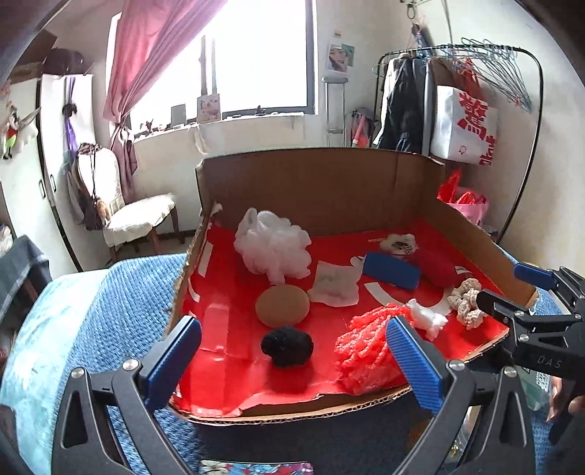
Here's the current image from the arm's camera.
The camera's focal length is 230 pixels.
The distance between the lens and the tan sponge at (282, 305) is 226 mm.
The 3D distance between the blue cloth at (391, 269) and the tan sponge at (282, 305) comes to 143 mm.
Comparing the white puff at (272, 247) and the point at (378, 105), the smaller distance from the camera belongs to the white puff at (272, 247).
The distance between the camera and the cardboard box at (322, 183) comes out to 303 mm.
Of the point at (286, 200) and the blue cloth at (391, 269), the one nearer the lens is the blue cloth at (391, 269).
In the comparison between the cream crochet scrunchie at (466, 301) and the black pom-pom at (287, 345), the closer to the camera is the black pom-pom.
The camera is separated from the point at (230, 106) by 1399 mm.
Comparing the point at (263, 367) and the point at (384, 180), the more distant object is the point at (384, 180).
